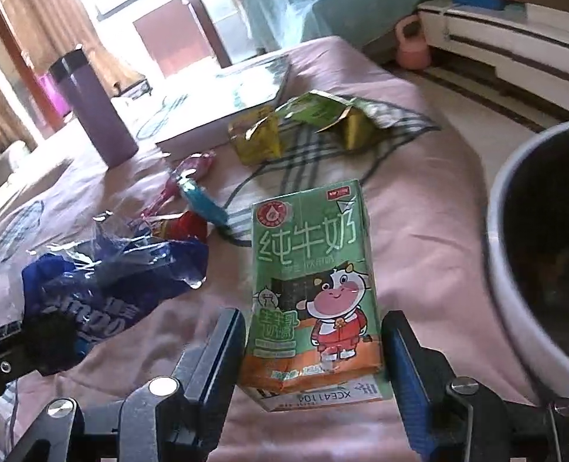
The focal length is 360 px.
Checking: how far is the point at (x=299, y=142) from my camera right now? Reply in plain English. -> The z-distance from the camera to the point at (x=299, y=142) is 33.0 cm.
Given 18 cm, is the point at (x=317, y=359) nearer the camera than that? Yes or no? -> Yes.
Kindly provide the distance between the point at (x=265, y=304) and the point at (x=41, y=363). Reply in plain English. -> The point at (x=265, y=304) and the point at (x=41, y=363) sit about 10.2 cm from each other.
